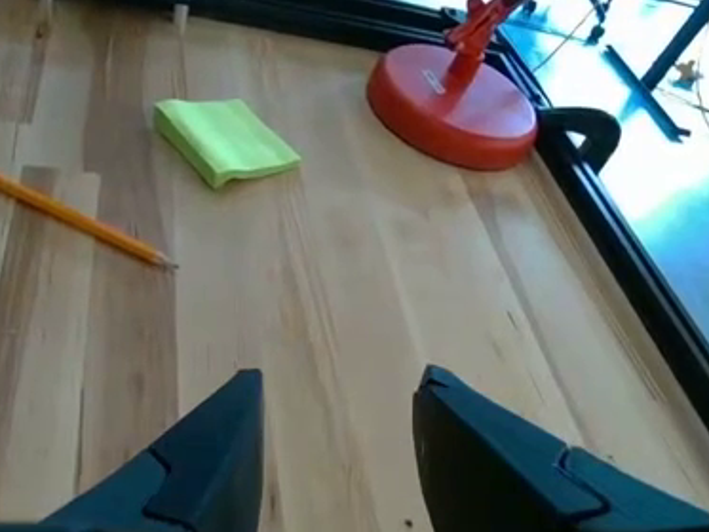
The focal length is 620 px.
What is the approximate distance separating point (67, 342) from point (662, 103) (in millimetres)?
3262

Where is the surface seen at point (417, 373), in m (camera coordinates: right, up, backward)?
(0.034, -0.060, -0.348)

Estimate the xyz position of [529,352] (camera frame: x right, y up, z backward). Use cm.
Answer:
(10.6, -5.3, -39.0)

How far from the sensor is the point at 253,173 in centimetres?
40.3

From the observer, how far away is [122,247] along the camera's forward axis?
330mm

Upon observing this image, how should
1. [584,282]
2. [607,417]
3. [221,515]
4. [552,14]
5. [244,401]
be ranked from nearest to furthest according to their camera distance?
1. [221,515]
2. [244,401]
3. [607,417]
4. [584,282]
5. [552,14]

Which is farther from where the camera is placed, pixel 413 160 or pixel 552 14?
pixel 552 14

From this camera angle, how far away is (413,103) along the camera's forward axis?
1.639 ft

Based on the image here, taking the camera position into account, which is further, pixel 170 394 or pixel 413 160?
pixel 413 160

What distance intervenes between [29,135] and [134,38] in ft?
0.49

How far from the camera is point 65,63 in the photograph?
1.399 ft

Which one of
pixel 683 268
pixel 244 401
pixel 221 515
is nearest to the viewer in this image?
pixel 221 515

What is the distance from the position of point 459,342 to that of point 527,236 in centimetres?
13.6

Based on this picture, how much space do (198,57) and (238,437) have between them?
18.40 inches

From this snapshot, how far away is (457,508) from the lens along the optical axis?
87 millimetres

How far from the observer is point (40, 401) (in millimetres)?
260

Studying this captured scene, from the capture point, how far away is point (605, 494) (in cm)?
6.6

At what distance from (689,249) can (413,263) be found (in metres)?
2.15

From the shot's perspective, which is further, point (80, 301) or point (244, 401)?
point (80, 301)

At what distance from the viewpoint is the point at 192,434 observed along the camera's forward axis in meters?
0.07

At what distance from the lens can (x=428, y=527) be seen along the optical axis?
0.29 m

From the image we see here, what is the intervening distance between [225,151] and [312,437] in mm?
199

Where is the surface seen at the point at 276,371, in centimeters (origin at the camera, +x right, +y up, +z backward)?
(-4.1, -5.4, -31.6)
